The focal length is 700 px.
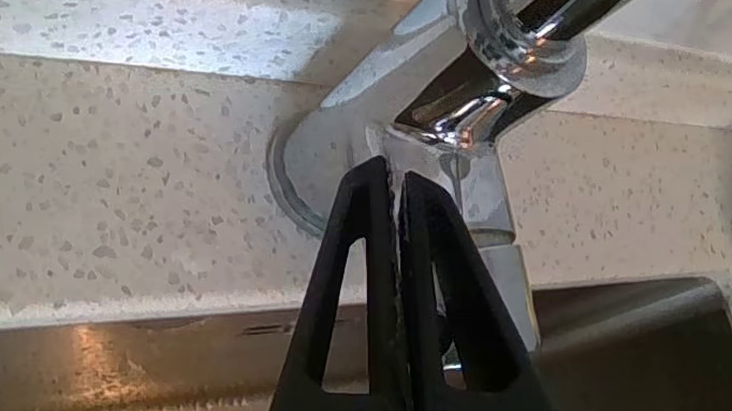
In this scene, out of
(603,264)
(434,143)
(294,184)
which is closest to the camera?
(434,143)

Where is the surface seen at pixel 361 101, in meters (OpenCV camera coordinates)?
(-0.002, -0.032, 0.213)

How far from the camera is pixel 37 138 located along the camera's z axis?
215 mm

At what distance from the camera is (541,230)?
33.0 cm

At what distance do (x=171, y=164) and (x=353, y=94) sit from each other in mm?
70

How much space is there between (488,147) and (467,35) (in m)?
0.041

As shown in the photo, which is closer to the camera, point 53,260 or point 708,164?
point 53,260

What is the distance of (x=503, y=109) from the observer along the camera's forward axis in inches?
7.51

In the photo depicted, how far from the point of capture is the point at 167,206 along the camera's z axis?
0.759 ft

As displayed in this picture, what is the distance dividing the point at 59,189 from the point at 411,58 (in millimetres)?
116

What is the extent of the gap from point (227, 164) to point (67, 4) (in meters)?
0.074

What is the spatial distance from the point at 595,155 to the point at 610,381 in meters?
0.159

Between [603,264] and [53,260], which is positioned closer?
[53,260]

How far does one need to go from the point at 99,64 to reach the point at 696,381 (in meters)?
0.354

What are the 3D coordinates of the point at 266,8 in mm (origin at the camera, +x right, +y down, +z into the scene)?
(-33, -66, 233)

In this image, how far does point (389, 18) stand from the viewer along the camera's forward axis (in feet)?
0.841

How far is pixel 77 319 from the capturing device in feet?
0.687

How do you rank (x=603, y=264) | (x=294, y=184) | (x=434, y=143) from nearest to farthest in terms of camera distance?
(x=434, y=143), (x=294, y=184), (x=603, y=264)

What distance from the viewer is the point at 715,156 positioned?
1.381 ft

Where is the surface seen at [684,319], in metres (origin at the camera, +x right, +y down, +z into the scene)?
(0.180, 0.065, 0.406)

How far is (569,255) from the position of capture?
0.334 metres

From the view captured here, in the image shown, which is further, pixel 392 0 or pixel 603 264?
pixel 603 264

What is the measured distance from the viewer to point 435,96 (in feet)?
0.633
